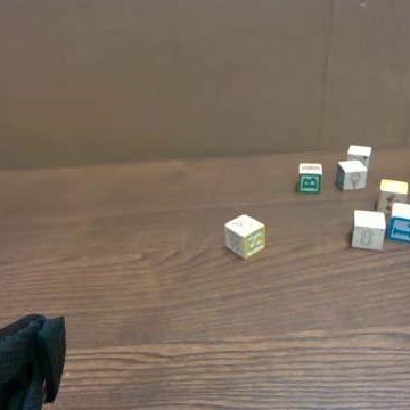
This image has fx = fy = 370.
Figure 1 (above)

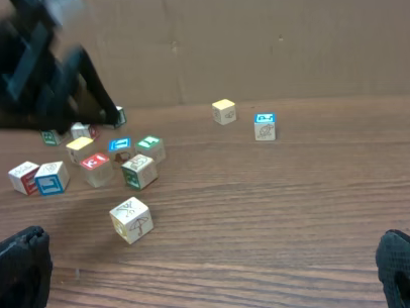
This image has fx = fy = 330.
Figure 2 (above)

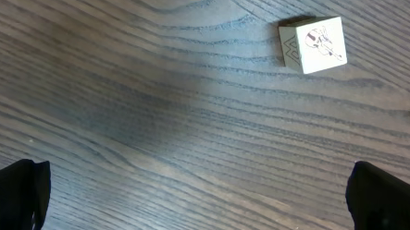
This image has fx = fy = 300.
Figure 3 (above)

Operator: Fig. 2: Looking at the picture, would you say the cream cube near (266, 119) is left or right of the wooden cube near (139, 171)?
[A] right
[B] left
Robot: A
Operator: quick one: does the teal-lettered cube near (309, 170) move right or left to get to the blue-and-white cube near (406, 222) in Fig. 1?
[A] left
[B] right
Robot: B
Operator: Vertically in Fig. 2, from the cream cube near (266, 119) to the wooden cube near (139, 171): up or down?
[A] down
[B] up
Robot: A
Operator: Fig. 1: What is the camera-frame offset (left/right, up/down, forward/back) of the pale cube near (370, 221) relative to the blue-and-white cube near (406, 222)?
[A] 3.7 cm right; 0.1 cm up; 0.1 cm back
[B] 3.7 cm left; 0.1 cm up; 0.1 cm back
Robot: B
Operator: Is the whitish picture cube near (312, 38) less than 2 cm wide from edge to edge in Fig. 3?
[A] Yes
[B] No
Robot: B
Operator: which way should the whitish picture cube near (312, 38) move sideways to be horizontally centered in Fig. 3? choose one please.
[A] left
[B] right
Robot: A
